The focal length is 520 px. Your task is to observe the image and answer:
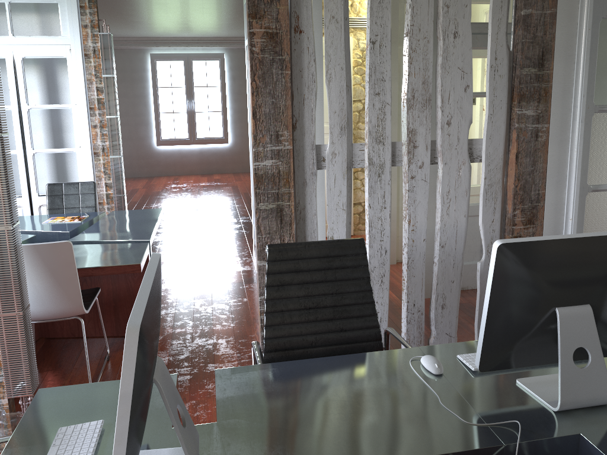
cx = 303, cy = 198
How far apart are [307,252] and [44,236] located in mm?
2751

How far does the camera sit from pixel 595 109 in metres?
2.66

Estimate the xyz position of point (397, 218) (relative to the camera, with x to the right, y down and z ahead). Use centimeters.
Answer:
(92, 20, 512)

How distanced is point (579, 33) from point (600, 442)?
6.33 feet

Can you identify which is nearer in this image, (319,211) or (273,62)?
(273,62)

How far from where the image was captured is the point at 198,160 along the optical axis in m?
11.9

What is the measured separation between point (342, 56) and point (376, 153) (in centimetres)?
47

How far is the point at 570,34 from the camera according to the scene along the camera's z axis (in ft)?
8.26

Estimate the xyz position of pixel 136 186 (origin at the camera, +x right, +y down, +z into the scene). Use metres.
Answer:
(-3.30, -0.22, 10.37)

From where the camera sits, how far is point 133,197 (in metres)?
9.18

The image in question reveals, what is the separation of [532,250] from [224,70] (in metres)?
10.8

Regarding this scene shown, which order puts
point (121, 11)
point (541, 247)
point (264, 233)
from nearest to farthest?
point (541, 247), point (264, 233), point (121, 11)

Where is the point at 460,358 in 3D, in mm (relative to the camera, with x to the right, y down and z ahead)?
(524, 535, 1748)

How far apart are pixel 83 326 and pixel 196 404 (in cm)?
77

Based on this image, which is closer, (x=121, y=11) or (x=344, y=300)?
(x=344, y=300)

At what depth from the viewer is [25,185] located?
5.20 meters

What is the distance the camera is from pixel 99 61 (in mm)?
5124

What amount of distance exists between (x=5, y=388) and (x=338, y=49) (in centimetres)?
216

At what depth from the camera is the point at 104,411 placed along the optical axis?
1.51 metres

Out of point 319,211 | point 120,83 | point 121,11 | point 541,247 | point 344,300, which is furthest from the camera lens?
point 120,83

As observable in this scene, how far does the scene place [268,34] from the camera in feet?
7.42

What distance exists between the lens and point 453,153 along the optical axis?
101 inches
